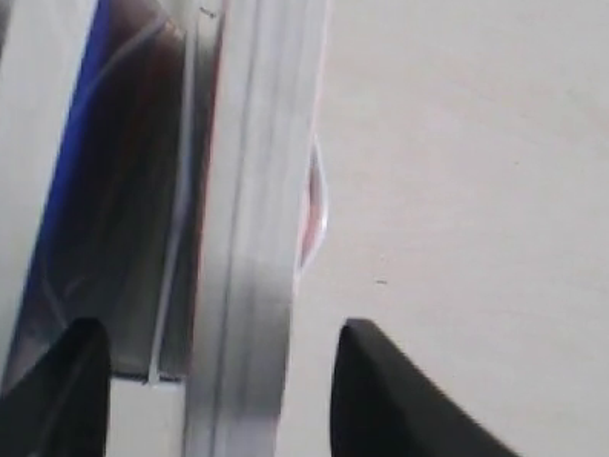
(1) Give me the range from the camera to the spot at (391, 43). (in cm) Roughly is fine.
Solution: 33
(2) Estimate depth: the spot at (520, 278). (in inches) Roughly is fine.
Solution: 14
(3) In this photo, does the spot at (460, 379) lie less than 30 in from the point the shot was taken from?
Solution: Yes
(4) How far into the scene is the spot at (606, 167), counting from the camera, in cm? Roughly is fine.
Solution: 35
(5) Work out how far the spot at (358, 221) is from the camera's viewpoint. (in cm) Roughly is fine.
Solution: 34
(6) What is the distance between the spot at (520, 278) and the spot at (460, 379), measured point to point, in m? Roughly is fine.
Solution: 0.05
